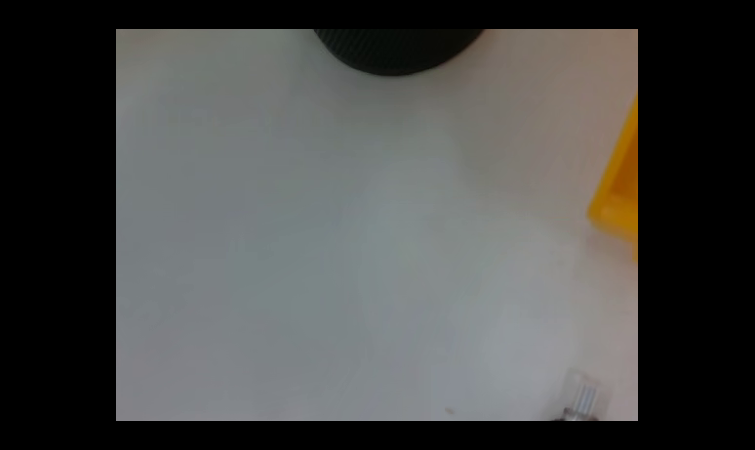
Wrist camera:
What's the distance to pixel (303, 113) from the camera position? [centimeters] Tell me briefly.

It's 23.8 centimeters away.

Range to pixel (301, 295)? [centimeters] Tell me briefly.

It's 22.2 centimeters away.

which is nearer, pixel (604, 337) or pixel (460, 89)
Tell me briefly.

Looks like pixel (604, 337).

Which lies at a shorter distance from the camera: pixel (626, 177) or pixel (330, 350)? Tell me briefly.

It's pixel (626, 177).

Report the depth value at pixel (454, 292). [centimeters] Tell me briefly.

It's about 20.8 centimeters away.

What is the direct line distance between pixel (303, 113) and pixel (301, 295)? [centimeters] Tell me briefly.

Estimated: 7.3 centimeters.

